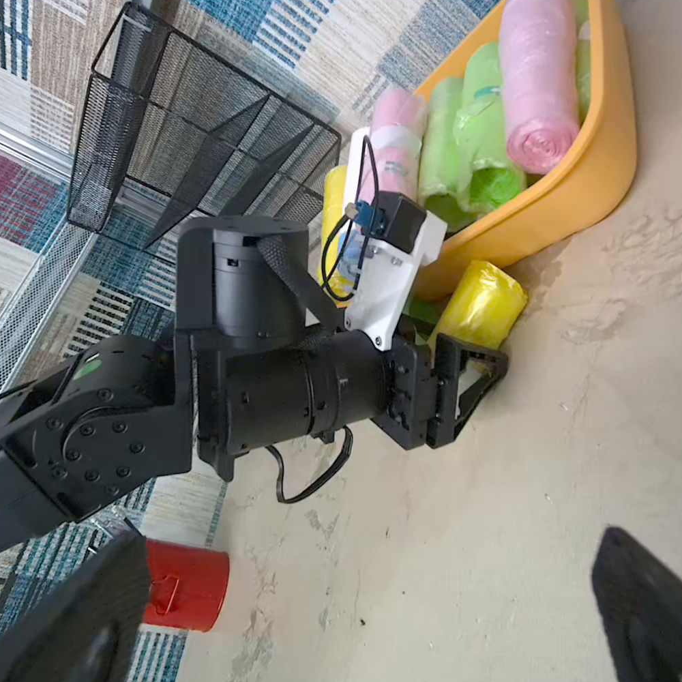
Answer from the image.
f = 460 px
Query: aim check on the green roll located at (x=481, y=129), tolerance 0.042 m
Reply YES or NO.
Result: NO
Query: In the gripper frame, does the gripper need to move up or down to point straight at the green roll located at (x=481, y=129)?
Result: up
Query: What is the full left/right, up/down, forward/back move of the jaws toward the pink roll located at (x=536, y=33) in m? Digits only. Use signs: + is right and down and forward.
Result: (+0.116, -0.099, +0.306)
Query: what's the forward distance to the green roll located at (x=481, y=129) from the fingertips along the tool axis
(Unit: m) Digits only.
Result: 0.294
